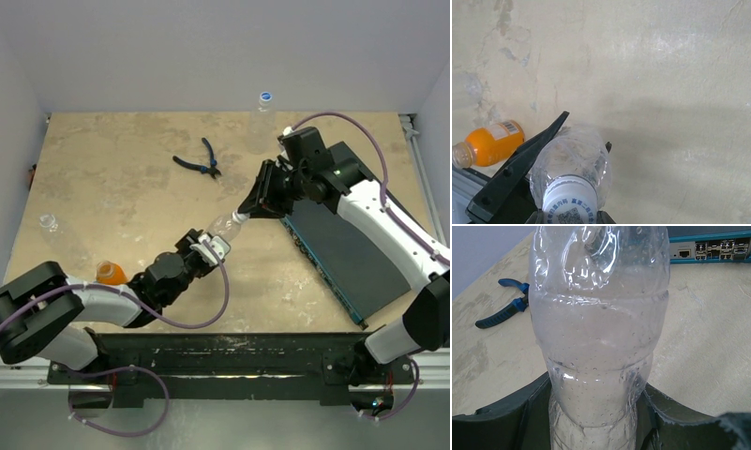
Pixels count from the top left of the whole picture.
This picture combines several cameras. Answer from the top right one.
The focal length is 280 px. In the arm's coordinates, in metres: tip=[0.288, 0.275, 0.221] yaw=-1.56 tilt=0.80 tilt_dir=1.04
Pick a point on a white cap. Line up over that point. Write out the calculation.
White cap: at (571, 217)
Going straight down, the gripper lands at: (571, 220)
Offset right in the image ~ -0.001 m
Offset up in the image ~ 0.001 m
Image right, in the arm's axes = (cos(yaw), sin(yaw)) = (cos(-1.56), sin(-1.56)) = (0.011, -1.000)
Image up, in the arm's axes = (-sin(yaw), cos(yaw)) = (1.000, 0.011)
Move = offset right * image right + offset up * image up = -0.001 * (0.011, -1.000) + 0.001 * (1.000, 0.011) = (0.001, 0.001) m
New position = tip + move = (0.288, 0.275) + (0.001, 0.001) = (0.289, 0.276) m
Length of the move = sqrt(0.001**2 + 0.001**2) = 0.001 m
Lined up before the move (within 0.02 m)? 0.001 < 0.02, so yes
